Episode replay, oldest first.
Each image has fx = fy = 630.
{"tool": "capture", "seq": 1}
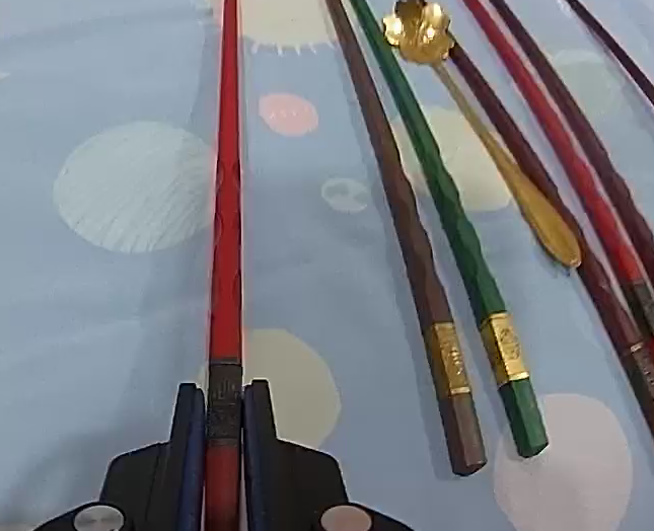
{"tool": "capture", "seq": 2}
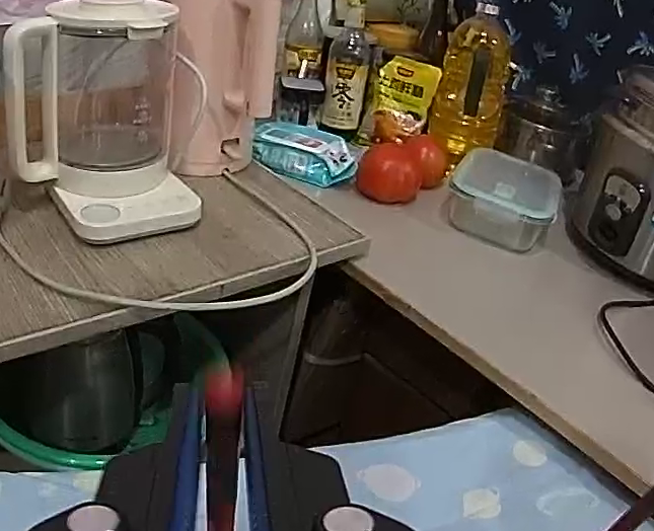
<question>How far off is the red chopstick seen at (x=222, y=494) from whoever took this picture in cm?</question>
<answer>Approximately 12.1 centimetres</answer>
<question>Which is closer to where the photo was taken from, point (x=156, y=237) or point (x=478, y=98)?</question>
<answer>Point (x=156, y=237)</answer>
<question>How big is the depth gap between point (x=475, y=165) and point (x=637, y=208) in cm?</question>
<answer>Approximately 12.3 centimetres</answer>
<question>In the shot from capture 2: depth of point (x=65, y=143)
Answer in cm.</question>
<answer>Approximately 59.6 centimetres</answer>
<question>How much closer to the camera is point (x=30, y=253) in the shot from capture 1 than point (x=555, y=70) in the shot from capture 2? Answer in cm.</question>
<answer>94.9 centimetres</answer>
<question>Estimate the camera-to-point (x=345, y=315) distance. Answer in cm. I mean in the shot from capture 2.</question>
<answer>Approximately 88.5 centimetres</answer>
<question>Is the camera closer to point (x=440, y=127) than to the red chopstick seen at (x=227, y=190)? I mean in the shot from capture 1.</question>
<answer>No</answer>
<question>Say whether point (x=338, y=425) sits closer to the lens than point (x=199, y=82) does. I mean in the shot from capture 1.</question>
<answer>Yes</answer>
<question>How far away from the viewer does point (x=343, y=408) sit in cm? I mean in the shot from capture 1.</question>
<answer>Approximately 15.3 centimetres</answer>
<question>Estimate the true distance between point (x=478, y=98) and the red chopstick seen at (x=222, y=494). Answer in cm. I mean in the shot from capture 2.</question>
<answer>Approximately 87.2 centimetres</answer>
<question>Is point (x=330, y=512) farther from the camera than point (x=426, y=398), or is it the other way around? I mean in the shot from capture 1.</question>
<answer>Point (x=426, y=398)</answer>
